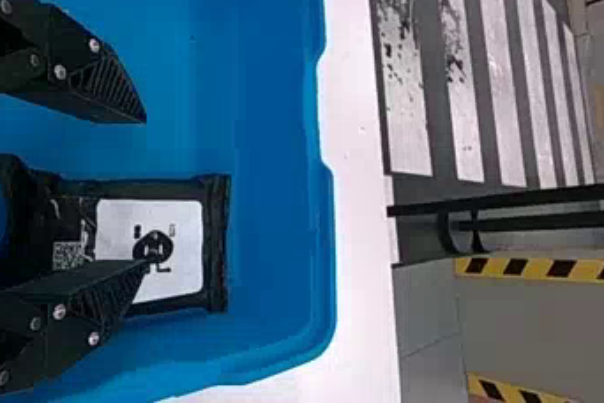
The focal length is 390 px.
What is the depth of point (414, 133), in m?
2.029
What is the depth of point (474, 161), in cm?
250.8
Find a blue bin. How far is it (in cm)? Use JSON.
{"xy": [216, 39], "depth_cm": 29.7}
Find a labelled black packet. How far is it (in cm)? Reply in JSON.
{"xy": [80, 221], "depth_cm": 18.9}
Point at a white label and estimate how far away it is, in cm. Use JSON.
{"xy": [129, 218], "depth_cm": 20.6}
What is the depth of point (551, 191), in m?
1.149
